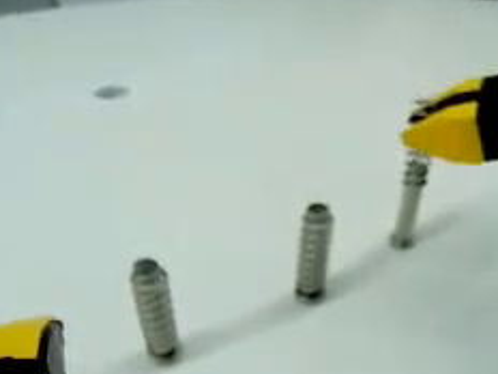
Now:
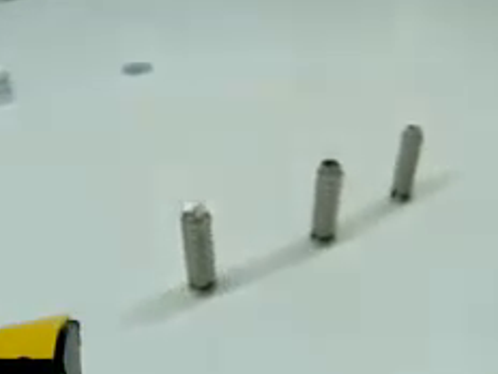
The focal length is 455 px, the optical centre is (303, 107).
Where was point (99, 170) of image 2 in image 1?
[59, 206]
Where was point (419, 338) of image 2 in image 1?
out of view
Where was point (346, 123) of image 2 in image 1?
[338, 156]
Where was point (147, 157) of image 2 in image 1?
[112, 193]
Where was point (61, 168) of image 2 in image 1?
[18, 202]
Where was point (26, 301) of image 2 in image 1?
out of view
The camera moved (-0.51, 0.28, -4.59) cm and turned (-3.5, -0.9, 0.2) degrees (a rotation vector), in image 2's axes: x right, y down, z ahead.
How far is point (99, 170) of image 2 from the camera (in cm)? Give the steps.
In image 1: (59, 206)
Lens distortion: too large to triangulate
Depth ≈ 33.5 cm
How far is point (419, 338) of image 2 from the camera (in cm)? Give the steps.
In image 1: out of view, so can't triangulate
Depth ≈ 21.6 cm
